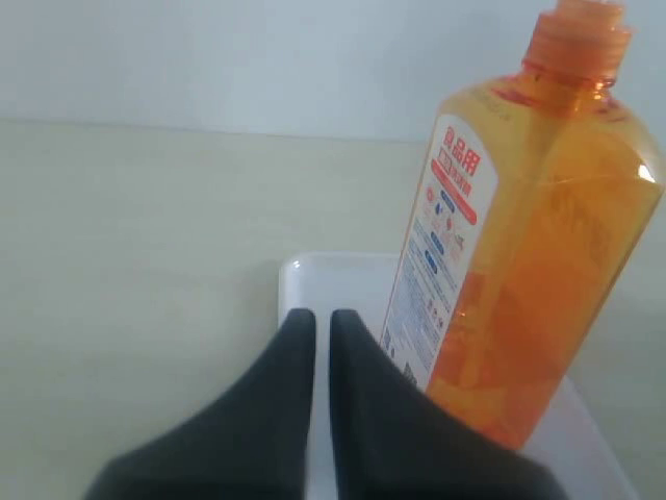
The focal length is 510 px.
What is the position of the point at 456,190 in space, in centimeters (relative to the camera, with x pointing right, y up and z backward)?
(5.5, 1.6, -22.5)

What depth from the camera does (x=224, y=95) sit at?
0.65 meters

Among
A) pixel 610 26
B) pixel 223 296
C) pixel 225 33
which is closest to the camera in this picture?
pixel 610 26

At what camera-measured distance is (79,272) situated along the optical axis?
1.361 feet

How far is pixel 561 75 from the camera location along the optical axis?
0.651ft

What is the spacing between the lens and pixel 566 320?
226 millimetres

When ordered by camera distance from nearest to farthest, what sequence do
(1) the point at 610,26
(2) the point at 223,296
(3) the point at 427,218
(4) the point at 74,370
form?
(1) the point at 610,26
(3) the point at 427,218
(4) the point at 74,370
(2) the point at 223,296

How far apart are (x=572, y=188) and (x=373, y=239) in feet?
1.01

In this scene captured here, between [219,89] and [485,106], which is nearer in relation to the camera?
[485,106]

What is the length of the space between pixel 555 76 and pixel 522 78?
0.01m

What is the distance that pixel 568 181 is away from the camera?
18.9 cm

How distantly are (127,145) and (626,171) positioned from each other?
21.95 inches

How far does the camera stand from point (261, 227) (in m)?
0.49

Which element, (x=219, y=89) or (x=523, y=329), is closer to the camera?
(x=523, y=329)

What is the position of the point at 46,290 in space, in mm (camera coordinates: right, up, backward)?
(-217, -48, -395)

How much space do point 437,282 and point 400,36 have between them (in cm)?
45.5

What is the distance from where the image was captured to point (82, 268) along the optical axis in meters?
0.42

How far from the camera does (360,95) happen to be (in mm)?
660

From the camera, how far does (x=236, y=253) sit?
455 millimetres

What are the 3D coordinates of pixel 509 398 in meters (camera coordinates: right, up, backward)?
(0.088, -0.084, -0.253)

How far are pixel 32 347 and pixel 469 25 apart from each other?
1.831 ft

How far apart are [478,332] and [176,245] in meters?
0.31

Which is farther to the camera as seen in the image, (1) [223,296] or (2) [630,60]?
(2) [630,60]
